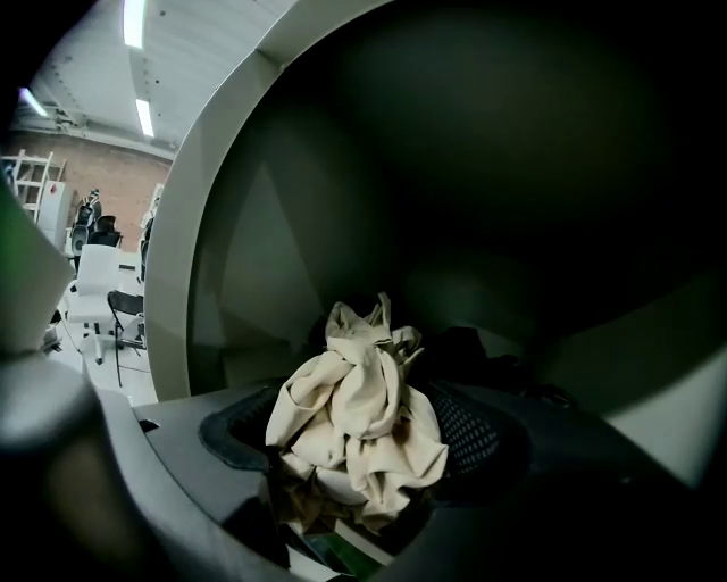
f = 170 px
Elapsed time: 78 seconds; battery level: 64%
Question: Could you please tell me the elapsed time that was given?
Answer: 78 seconds

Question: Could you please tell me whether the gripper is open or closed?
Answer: Closed around some beige fabric

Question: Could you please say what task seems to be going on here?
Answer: The gripper seems to be moving a piece of beige fabric into or out of a large round opening, perhaps a laundry machine.

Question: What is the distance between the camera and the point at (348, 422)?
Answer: 7.3cm.

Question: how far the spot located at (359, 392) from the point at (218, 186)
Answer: 12.9cm.

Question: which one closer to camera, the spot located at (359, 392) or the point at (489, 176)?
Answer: The spot located at (359, 392).

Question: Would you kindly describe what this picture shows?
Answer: A gripper holds a crumpled beige cloth in front of a dark, round, drum-like opening, with chairs, a brick wall and ceiling lights visible in the room to the left.

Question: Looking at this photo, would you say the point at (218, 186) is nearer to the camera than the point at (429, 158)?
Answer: Yes.

